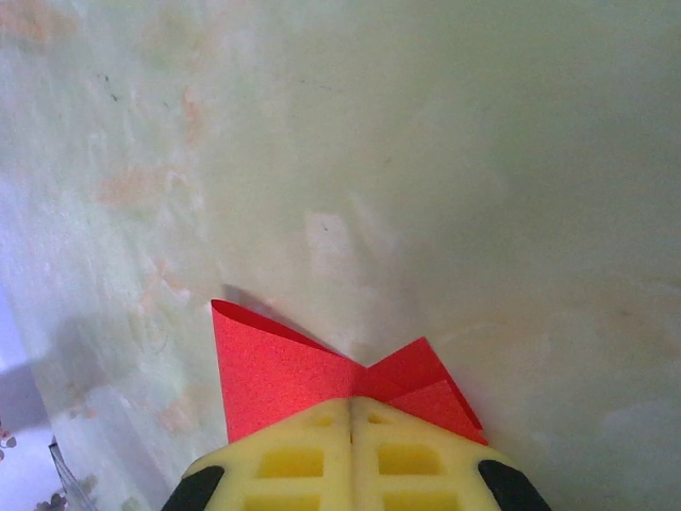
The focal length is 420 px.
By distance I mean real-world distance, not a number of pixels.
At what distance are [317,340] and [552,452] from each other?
0.173 feet

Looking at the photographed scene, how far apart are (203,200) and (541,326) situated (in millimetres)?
93

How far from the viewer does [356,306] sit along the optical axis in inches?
3.41

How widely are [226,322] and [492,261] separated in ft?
0.245

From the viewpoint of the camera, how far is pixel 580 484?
6.3cm

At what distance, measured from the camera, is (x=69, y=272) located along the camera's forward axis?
9.79 inches

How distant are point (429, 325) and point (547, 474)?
0.099 ft

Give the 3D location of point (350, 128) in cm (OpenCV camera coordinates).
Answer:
(0.1, -2.3, 7.5)

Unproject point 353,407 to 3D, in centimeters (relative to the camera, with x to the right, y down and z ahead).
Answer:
(0.2, 3.1, 8.4)

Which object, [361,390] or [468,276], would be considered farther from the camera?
[361,390]

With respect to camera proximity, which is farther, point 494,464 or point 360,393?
point 360,393

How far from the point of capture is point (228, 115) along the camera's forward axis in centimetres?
10.0

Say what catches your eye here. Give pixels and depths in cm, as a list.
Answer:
- paper [277,373]: 10.5 cm

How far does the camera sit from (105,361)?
0.244 metres

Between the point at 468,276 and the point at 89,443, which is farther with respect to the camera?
the point at 89,443

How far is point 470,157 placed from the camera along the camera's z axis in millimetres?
62

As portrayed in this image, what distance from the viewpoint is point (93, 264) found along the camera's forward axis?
209 mm

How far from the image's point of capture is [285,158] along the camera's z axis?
0.089 meters
